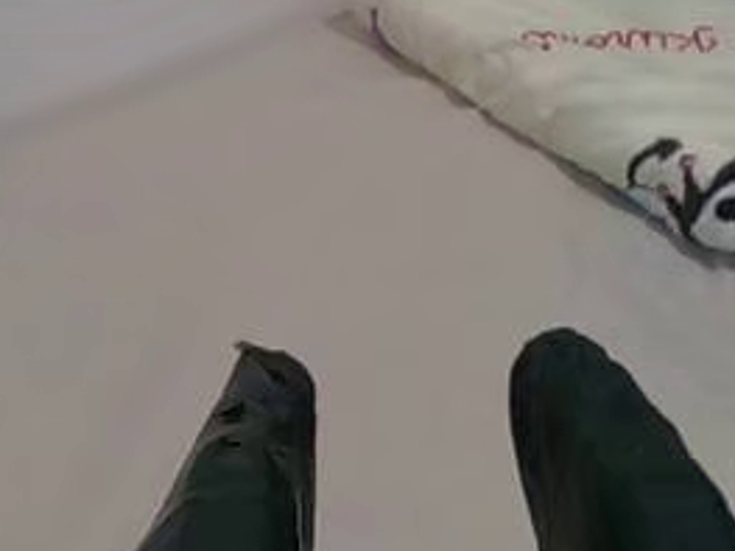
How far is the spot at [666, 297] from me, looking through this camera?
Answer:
about 748 mm
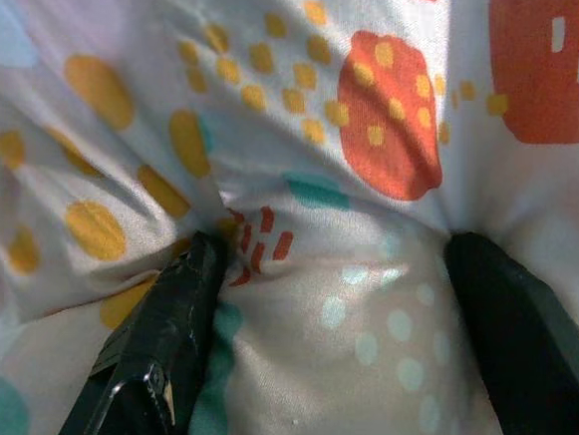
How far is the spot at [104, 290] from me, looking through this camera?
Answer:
about 89 mm
